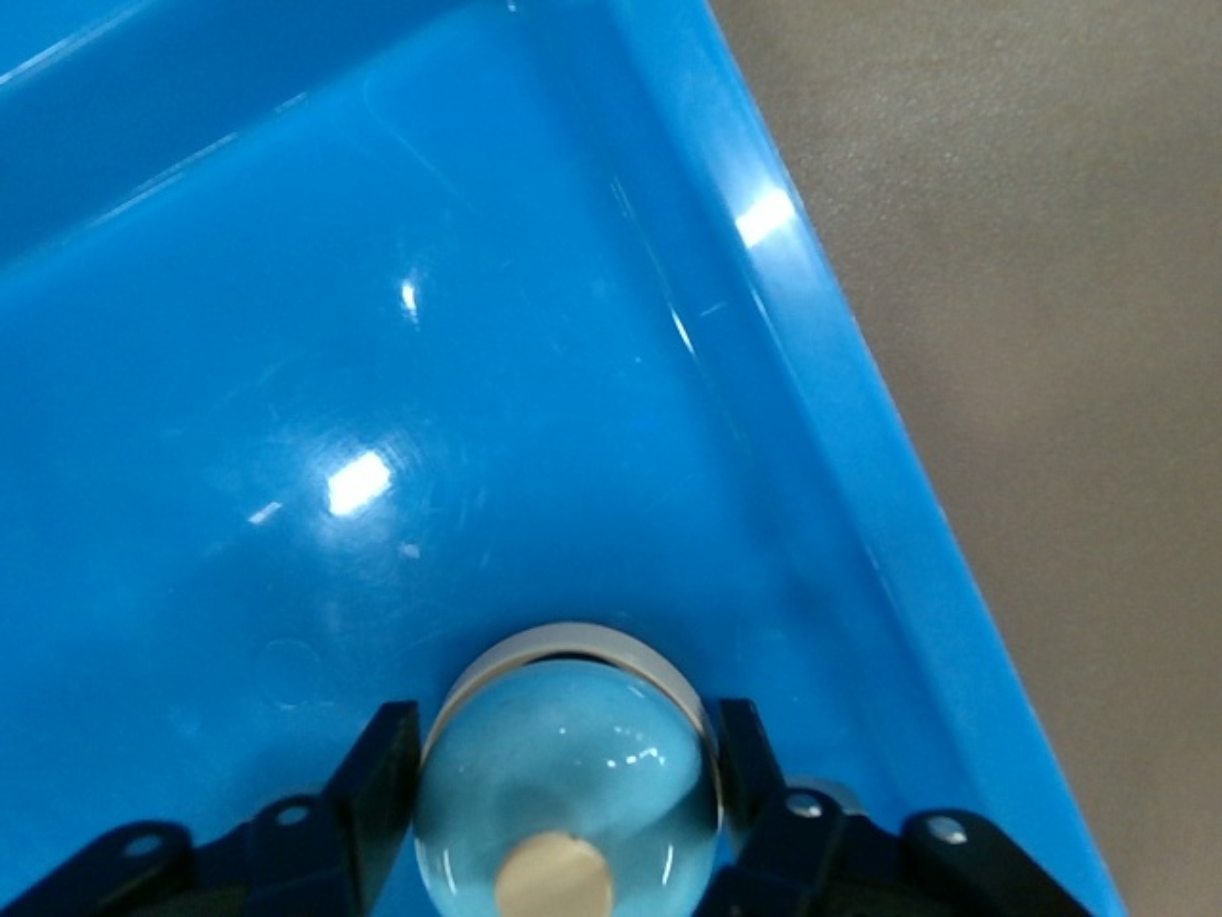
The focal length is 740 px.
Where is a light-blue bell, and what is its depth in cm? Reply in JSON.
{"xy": [569, 772], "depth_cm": 12.4}
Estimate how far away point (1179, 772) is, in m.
0.156
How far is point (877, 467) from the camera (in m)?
0.124
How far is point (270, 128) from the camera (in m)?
0.154
